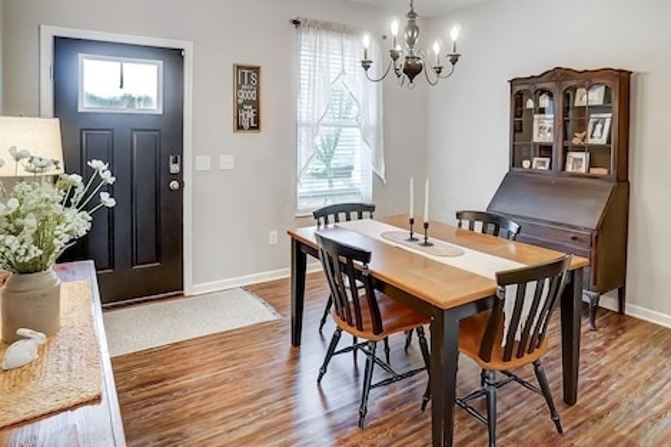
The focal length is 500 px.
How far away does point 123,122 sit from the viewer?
3.95m

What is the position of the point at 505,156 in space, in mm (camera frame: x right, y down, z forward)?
(1592, -622, 4598)

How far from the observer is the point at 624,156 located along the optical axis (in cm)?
357

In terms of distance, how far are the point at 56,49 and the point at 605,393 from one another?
4.18 metres

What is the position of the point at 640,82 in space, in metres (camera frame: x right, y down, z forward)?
(2.22, -1.03, 3.52)

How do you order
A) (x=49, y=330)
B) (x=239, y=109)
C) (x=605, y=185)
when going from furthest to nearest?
1. (x=239, y=109)
2. (x=605, y=185)
3. (x=49, y=330)

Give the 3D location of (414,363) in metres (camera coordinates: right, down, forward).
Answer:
(0.47, 0.83, 3.00)

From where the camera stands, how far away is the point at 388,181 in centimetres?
540

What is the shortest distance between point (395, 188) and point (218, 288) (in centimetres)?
215

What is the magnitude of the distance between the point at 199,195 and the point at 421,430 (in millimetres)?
2775

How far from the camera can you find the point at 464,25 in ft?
16.2

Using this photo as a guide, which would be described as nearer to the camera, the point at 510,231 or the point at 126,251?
the point at 510,231

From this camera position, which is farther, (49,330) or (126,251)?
(126,251)

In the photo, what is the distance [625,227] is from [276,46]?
10.7 feet

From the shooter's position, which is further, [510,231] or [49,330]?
[510,231]

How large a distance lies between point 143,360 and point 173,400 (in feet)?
1.85

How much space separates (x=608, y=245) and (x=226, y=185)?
122 inches

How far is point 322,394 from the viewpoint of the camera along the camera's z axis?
2696 millimetres

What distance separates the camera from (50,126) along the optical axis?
2508 mm

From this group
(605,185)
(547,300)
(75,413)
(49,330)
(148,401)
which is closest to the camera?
(75,413)

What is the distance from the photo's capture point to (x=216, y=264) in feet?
14.7

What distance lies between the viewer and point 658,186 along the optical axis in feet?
11.5

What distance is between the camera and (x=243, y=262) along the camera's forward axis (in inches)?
182
